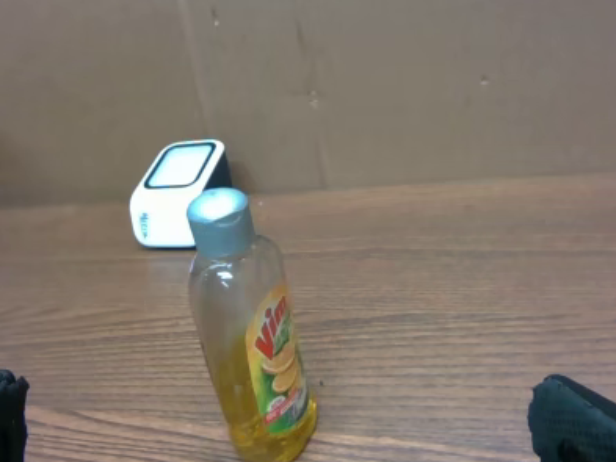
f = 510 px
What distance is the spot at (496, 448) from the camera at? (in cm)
approx. 28.8 cm
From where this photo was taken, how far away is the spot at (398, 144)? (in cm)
approx. 60.4 cm
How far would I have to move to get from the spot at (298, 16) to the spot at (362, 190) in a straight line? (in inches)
approx. 8.5 in
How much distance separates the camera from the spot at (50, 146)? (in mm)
approx. 729 mm
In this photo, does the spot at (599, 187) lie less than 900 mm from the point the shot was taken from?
yes
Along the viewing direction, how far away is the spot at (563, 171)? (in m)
approx. 0.573 m
